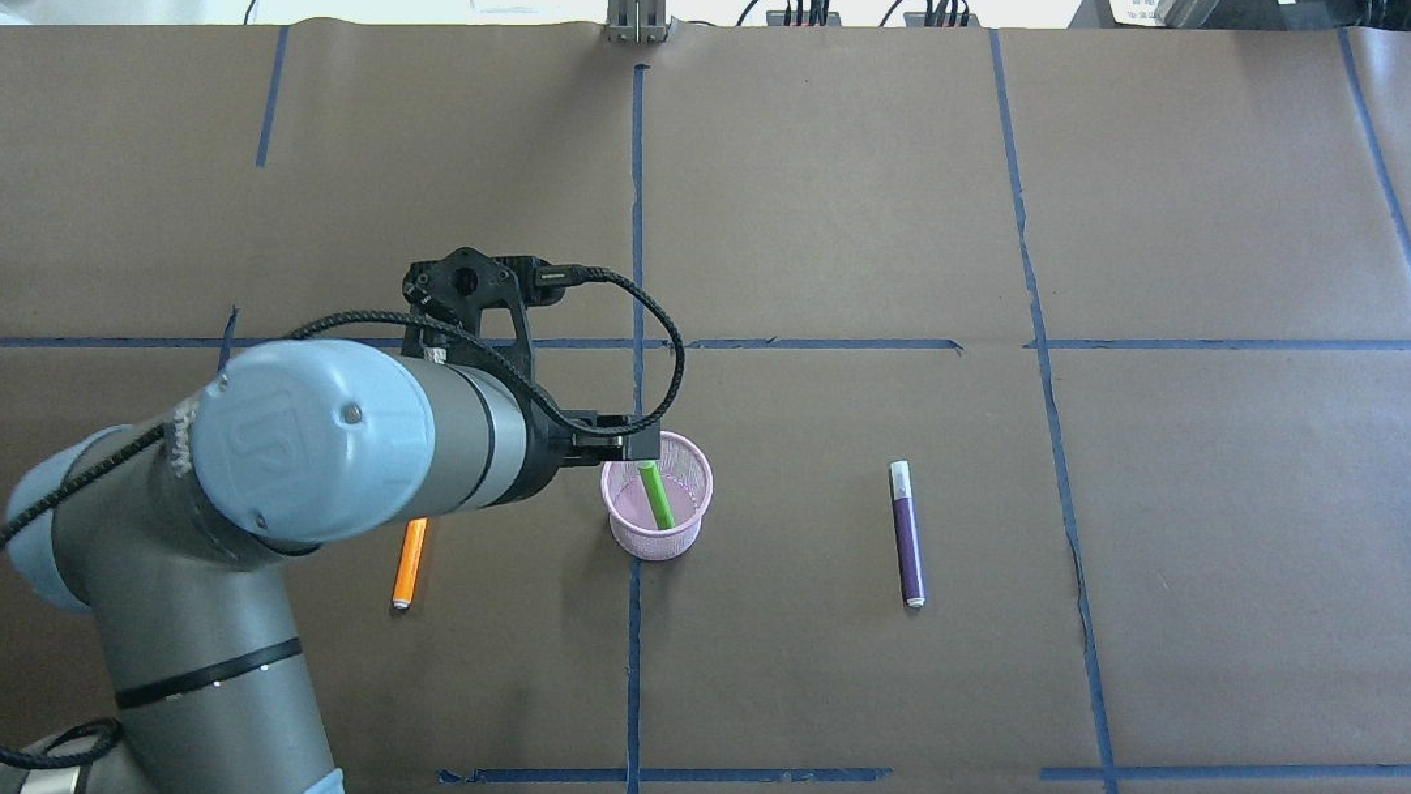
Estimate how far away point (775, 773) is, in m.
0.76
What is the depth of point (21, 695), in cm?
77.1
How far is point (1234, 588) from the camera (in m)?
0.82
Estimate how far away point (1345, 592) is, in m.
0.82
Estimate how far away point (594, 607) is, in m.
0.81
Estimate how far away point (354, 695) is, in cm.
77.6
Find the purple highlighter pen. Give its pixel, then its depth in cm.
(909, 542), 81.7 cm
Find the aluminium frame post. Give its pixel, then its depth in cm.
(636, 12), 99.2 cm
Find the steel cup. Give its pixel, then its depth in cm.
(1183, 5), 107.3 cm
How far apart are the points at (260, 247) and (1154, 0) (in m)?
1.08
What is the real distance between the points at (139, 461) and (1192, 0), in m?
1.22
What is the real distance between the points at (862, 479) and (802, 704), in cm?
21.4
